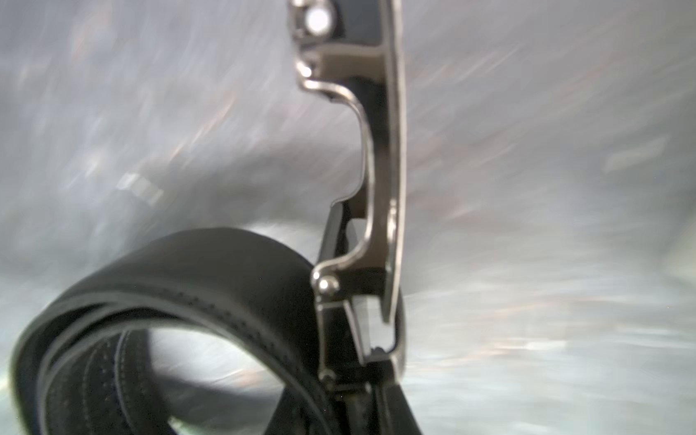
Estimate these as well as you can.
Find the depth of the spot at (598,308).
A: 18.5 cm B: 11.1 cm
B: 11.1 cm
Find the depth of the spot at (633,45).
A: 14.2 cm B: 8.2 cm C: 4.7 cm D: 2.7 cm
B: 8.2 cm
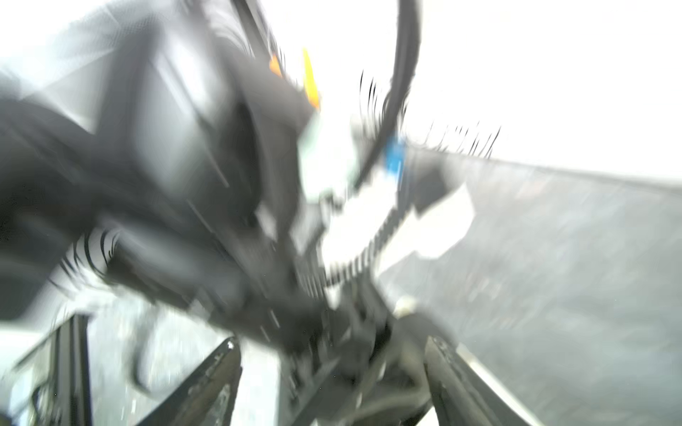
Find the depth of the spot at (216,355).
A: 3.9 cm B: 7.9 cm
B: 7.9 cm
Find the depth of the spot at (598,292).
A: 64.1 cm B: 27.5 cm C: 42.0 cm D: 97.8 cm
B: 27.5 cm
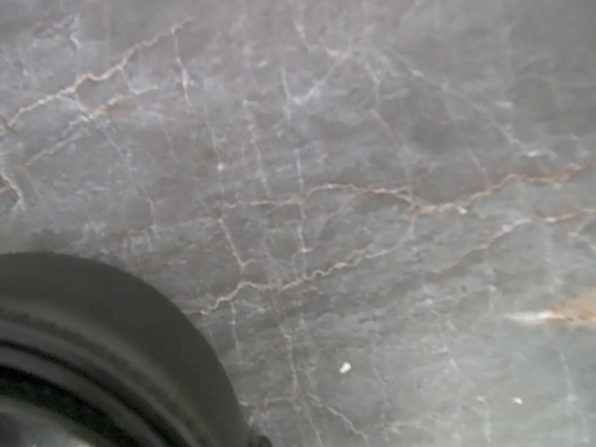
Find the depth of the spot at (435,72).
A: 1.7 cm B: 3.8 cm C: 8.2 cm
C: 8.2 cm
Find the depth of the spot at (500,197).
A: 12.4 cm B: 8.5 cm C: 5.8 cm
B: 8.5 cm
